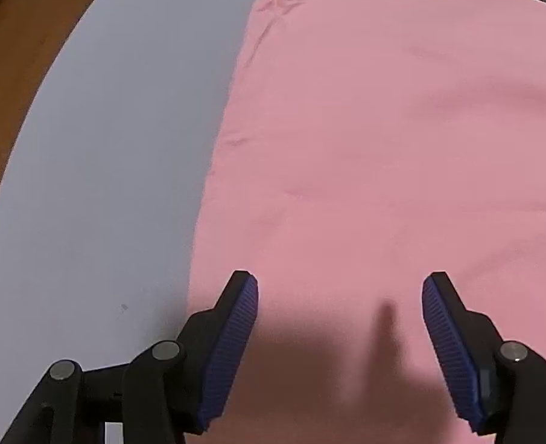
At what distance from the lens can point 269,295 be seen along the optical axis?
0.183m

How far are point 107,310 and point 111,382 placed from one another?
0.412 feet

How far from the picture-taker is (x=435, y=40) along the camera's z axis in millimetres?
219

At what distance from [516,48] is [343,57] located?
0.138 m

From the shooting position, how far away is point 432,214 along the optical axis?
185 mm

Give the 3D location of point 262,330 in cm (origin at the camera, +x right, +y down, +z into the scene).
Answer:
(-0.7, 5.3, 17.8)

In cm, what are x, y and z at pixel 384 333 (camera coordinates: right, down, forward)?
(5.2, 5.6, 17.0)

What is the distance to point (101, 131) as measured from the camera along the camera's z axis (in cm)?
22.4

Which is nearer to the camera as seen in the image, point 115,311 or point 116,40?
point 115,311

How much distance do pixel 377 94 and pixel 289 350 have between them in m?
0.155

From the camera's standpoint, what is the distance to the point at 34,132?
0.234 m

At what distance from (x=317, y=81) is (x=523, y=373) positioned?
19.9cm

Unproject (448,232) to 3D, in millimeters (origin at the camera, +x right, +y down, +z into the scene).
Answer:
(92, 7, 181)

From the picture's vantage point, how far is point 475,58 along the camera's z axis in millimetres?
211

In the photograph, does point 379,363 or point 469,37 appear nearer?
point 379,363

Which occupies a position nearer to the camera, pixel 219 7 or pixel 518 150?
pixel 518 150

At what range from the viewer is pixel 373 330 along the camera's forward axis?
0.171 m

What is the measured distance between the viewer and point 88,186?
0.214m

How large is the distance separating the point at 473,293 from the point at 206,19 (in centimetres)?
25.6

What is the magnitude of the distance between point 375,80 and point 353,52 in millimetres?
27

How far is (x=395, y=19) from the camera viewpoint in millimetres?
228
